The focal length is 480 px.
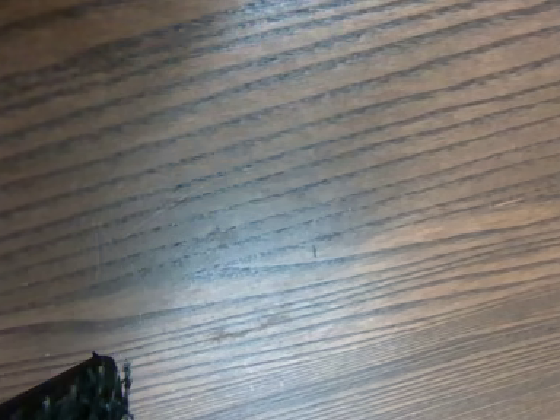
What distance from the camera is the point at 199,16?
0.136 metres

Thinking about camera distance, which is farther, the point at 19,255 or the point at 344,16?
the point at 19,255

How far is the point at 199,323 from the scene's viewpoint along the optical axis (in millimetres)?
187

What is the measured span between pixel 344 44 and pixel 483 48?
0.048 metres

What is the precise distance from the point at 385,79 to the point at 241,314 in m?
0.103

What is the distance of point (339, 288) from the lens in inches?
7.47

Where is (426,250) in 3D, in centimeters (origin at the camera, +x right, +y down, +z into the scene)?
(6.0, 1.6, 18.7)

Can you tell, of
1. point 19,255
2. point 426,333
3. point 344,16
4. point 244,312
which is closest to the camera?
point 344,16

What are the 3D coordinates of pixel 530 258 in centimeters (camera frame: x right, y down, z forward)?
(11.3, 2.2, 20.0)

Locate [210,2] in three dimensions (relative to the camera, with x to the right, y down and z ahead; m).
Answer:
(-0.018, -0.057, 0.134)

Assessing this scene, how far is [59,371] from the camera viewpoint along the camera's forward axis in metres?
0.187

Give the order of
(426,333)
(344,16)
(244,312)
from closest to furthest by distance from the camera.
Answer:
(344,16)
(244,312)
(426,333)

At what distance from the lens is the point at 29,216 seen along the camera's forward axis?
157mm

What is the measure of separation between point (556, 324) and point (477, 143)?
124 mm

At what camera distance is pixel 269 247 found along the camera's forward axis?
175 mm

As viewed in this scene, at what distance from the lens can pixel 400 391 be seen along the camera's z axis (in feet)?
0.746

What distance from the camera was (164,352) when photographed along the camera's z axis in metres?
0.191

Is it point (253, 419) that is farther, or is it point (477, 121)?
point (253, 419)

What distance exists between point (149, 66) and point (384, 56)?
7.0 cm

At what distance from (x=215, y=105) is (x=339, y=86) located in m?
0.039

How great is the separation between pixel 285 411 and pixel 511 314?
0.117 m

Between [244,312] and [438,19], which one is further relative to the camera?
[244,312]

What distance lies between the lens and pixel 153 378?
0.645ft
